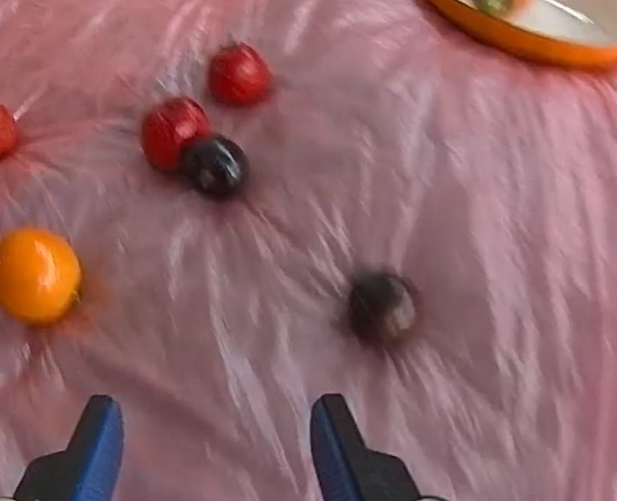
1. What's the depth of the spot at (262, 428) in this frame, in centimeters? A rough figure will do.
~18 cm
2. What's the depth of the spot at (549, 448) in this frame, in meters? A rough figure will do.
~0.17 m
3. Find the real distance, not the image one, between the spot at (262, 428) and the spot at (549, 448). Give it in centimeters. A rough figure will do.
~10 cm
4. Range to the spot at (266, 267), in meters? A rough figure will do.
~0.21 m
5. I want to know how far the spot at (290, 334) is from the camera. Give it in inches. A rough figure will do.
~8 in
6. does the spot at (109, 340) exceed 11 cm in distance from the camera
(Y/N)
Y
